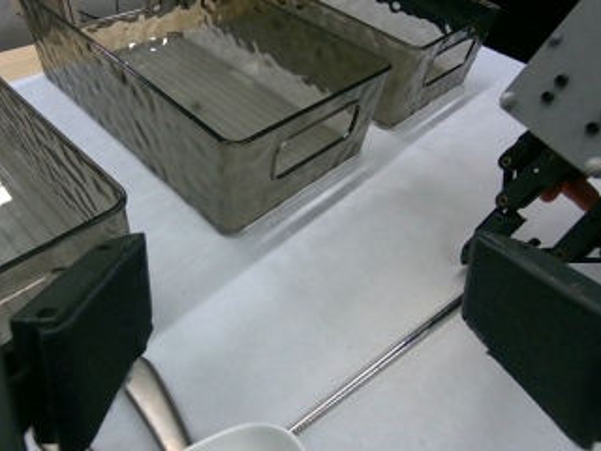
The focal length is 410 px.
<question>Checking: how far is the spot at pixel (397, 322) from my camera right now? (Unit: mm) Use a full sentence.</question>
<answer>The range from the camera to the spot at pixel (397, 322) is 241 millimeters.</answer>
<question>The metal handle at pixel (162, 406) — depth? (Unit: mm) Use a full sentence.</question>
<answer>The depth at the metal handle at pixel (162, 406) is 188 millimeters.</answer>
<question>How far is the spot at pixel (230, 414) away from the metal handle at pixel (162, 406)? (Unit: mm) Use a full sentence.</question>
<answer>The real-world distance between the spot at pixel (230, 414) and the metal handle at pixel (162, 406) is approximately 32 millimeters.</answer>
